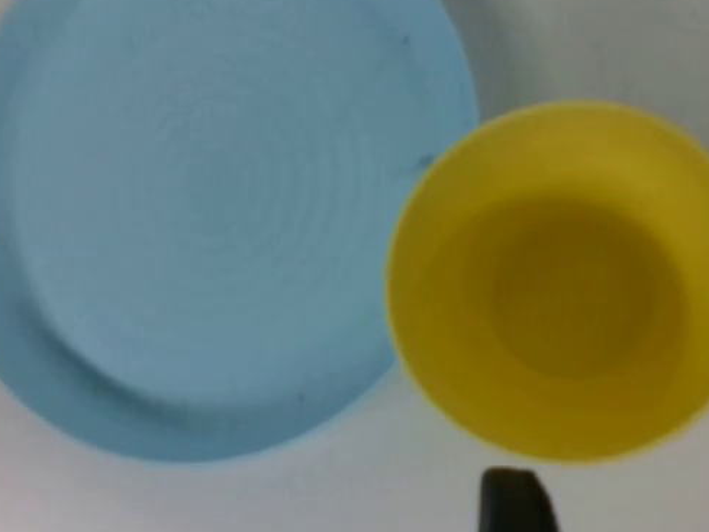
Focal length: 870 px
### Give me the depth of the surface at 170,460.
30.0 cm

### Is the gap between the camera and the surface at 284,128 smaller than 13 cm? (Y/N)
N

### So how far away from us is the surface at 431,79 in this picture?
29.4 cm

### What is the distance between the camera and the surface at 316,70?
30.4 cm

